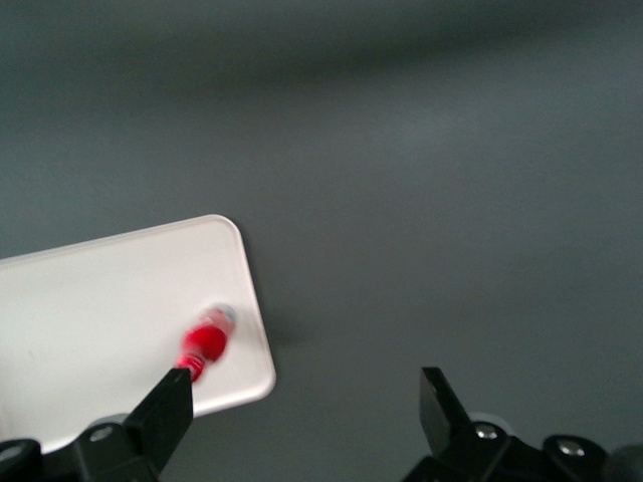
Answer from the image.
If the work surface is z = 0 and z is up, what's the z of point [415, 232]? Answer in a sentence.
It's 0.0 centimeters up.

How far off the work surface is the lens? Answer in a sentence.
The camera is at 54.8 centimeters.

